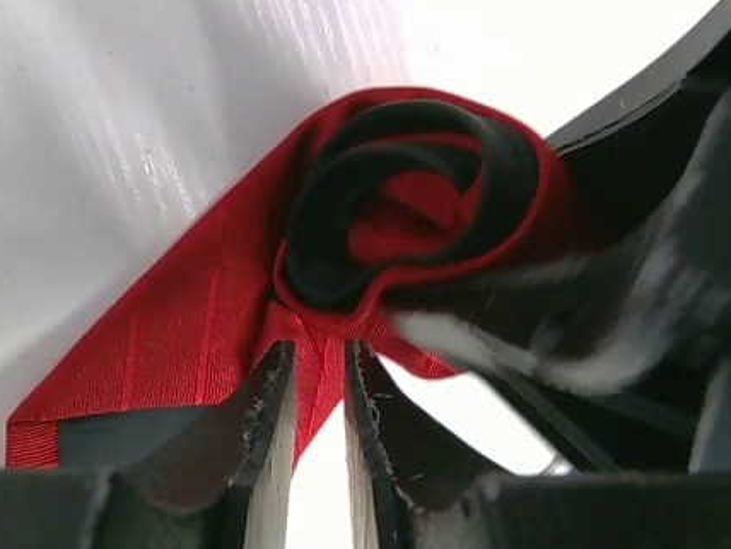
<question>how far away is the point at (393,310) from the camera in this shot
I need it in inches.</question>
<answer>Approximately 5.9 inches</answer>
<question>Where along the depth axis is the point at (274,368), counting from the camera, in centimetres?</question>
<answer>Approximately 12.4 centimetres</answer>
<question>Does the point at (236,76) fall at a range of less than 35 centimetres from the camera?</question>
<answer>Yes</answer>
